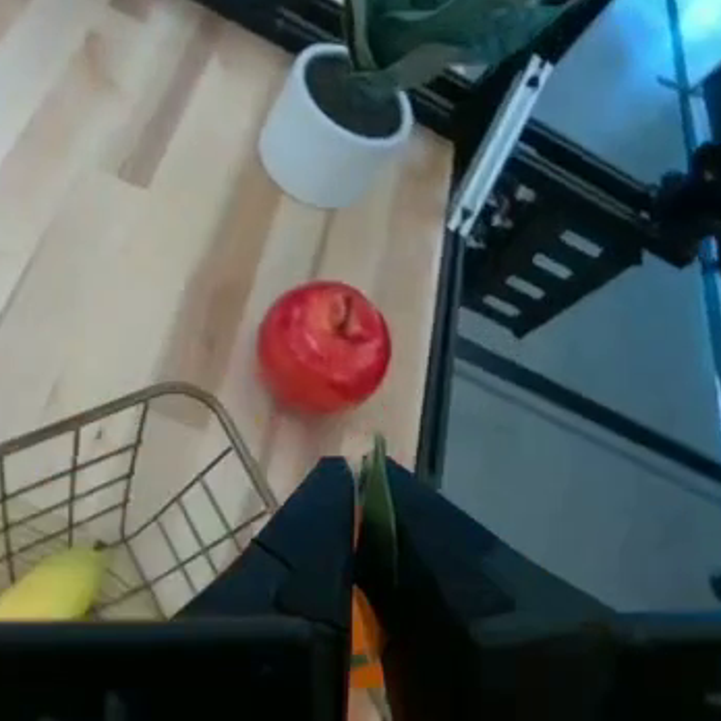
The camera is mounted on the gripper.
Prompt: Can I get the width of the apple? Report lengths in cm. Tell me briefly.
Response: Probably around 8 cm.

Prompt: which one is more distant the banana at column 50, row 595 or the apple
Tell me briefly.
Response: Farther: the apple

